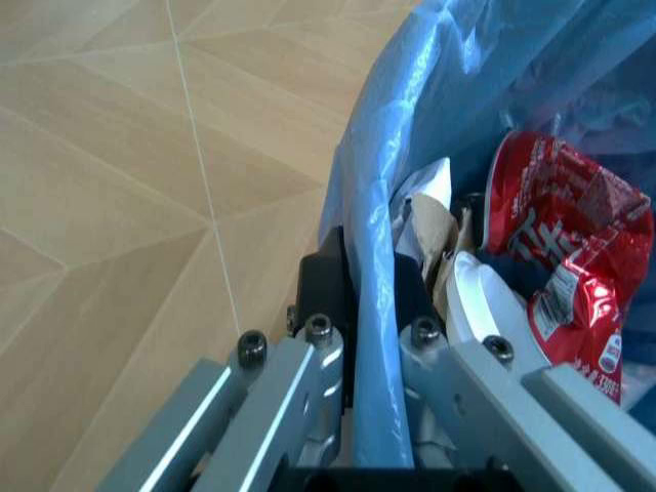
The z-distance from the camera to the point at [467, 66] is 15.0 centimetres.
The point at [335, 278] has a depth from the camera of 11.3 centimetres.
Comparing how far the point at [92, 170] and the point at [85, 282] are from the camera, the nearer is the point at [85, 282].
Weighing the point at [69, 440] against the point at [627, 271] for camera distance, the nearer is the point at [627, 271].
The camera sees the point at [43, 463] at a depth of 36.1 centimetres.
The Euclidean distance from the point at [69, 440] to the point at [467, 66] measures 47.5 centimetres.
